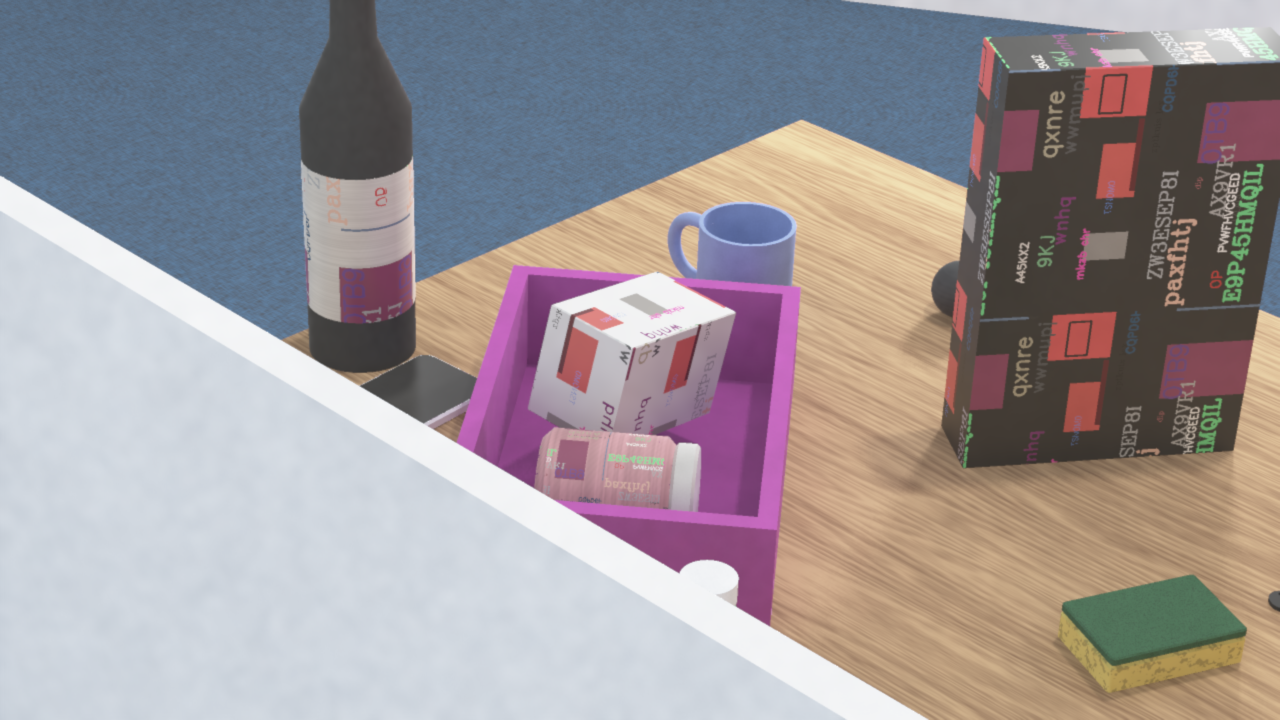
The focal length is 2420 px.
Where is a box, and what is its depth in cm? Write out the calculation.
Position in the image: (1113, 244)
Endpoints: (1094, 459), (1141, 32)
Span in the image = sqrt((1141 - 1094)**2 + (459 - 32)**2) = 430 px
True span ~ 29.2 cm
Distance = focal length * true span / span in the image = 2420 * 29.2 / 430 = 164.3 cm
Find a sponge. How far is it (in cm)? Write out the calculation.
Position in the image: (1151, 633)
Endpoints: (1070, 650), (1233, 614)
Span in the image = sqrt((1233 - 1070)**2 + (650 - 614)**2) = 167 px
True span ~ 9.9 cm
Distance = focal length * true span / span in the image = 2420 * 9.9 / 167 = 143.5 cm
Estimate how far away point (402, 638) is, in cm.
100.0
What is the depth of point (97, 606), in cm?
119.2
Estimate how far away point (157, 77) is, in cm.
416.4
